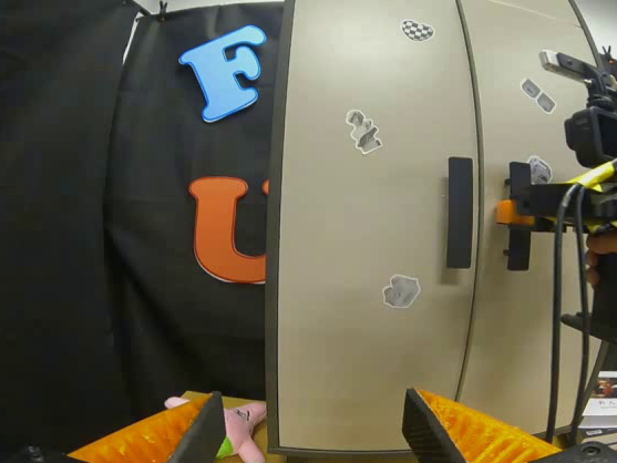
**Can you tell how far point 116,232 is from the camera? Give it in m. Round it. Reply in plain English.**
Measured from the camera, point 116,232 is 0.84 metres away.

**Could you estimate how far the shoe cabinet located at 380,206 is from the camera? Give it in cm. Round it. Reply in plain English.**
The range from the camera to the shoe cabinet located at 380,206 is 41 centimetres.

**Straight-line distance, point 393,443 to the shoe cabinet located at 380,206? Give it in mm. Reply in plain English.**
A string stretched from point 393,443 to the shoe cabinet located at 380,206 would measure 385 millimetres.

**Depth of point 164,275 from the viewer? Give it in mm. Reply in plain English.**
Point 164,275 appears at a camera distance of 849 millimetres.

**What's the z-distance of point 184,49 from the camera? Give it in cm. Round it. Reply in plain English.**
Looking through the camera, point 184,49 is about 87 centimetres away.

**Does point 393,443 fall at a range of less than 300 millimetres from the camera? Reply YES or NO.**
NO.

